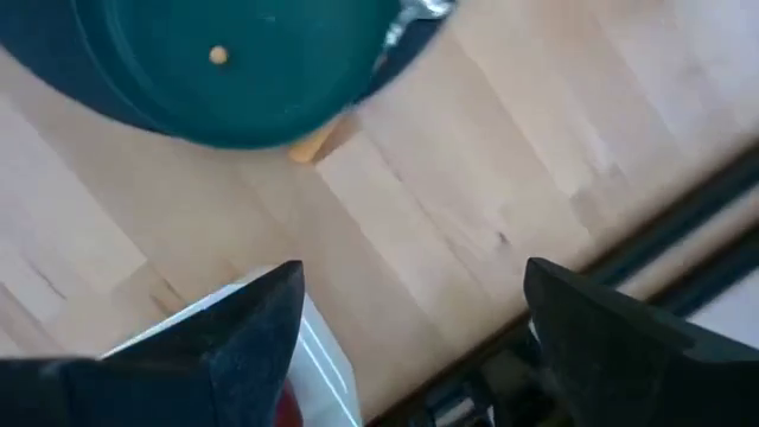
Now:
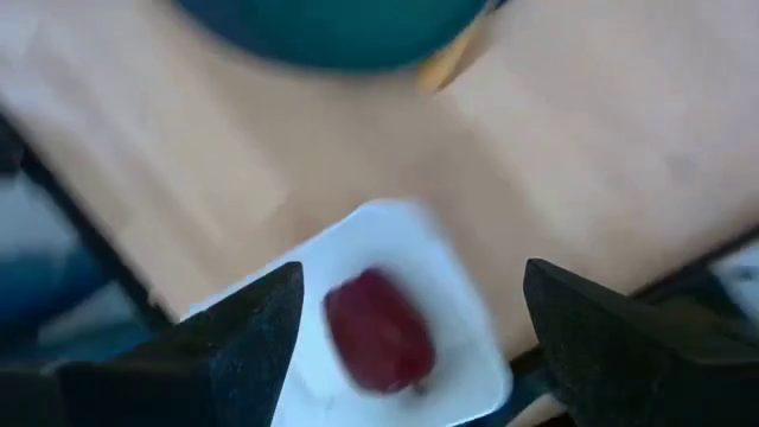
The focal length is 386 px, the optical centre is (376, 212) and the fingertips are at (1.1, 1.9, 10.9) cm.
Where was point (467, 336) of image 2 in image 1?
[330, 399]
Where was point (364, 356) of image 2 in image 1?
out of view
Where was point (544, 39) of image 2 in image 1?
[401, 132]
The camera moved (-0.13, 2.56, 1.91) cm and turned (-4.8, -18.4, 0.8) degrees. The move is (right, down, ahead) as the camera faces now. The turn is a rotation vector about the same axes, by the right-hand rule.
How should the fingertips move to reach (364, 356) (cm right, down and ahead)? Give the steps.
Same point in image 1: out of view, so can't triangulate
Depth by eye ~ 25.0 cm
Right of the camera = (x - centre x) * depth / focal length = (364 - 376) * 25.0 / 386 = -0.8 cm
Down from the camera = (y - centre y) * depth / focal length = (356 - 212) * 25.0 / 386 = 9.3 cm
From the fingertips = (right, down, depth) - fingertips = (-0.8, 9.3, 25.0) - (1.1, 1.9, 10.9) = (-1.9, 7.4, 14.1) cm
Between the fingers? no
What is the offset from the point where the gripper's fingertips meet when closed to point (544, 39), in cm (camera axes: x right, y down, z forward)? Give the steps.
Same point in image 1: (401, 132)
Lens distortion: small
Corrected for the turn = (401, 132) rotated by (4.8, 18.4, -0.8) degrees = (533, 88)
Disparity in y = 88 - 39 = 49 px
Pixels from centre = 88 - 212 = -124 px
Depth = (focal length * move down - pixels from centre * move ahead) / disparity = (386 * 2.56 - (-124) * 1.91) / 49 = (988.16 - (-236.84)) / 49 = 1225 / 49 = 25.0 cm
Right of the camera ~ 11.0 cm
Down from the camera ~ -11.3 cm
From the fingertips = (right, down, depth) - fingertips = (11.0, -11.3, 25.0) - (1.1, 1.9, 10.9) = (9.9, -13.2, 14.1) cm
Between the fingers? no
